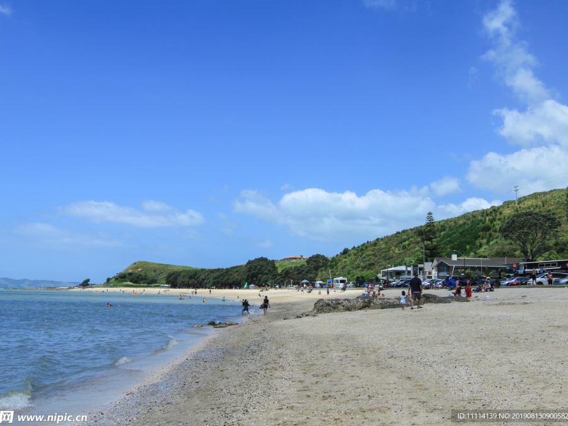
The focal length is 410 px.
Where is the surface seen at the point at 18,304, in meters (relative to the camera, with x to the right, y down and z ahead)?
(-46.49, 16.10, 70.62)

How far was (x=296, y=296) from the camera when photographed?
234ft

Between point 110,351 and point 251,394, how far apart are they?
13.2m

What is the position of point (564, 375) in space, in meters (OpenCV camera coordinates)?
(5.23, 3.03, 7.71)

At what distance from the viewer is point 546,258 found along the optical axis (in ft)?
215

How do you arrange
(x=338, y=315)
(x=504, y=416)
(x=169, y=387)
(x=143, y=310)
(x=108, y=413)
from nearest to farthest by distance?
(x=504, y=416) < (x=108, y=413) < (x=169, y=387) < (x=338, y=315) < (x=143, y=310)

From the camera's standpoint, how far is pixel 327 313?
88.1 feet

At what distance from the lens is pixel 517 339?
11516 millimetres

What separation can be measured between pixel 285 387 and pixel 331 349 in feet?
14.2

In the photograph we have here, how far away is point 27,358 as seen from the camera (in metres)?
17.6

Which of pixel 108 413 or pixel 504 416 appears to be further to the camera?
pixel 108 413

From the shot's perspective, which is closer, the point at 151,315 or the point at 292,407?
the point at 292,407

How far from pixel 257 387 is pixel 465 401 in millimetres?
4771

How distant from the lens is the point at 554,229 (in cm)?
7128

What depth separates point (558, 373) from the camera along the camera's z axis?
790 centimetres

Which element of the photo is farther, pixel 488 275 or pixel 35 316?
pixel 488 275

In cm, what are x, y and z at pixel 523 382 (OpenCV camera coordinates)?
(442, 314, 762)

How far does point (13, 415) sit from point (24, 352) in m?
11.3

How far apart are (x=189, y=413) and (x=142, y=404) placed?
81.4 inches

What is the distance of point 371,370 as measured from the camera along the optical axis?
9920 mm

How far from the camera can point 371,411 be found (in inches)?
272

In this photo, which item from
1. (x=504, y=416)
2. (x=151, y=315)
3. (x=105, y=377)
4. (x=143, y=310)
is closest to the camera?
(x=504, y=416)

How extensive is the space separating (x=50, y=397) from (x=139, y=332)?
16681 millimetres
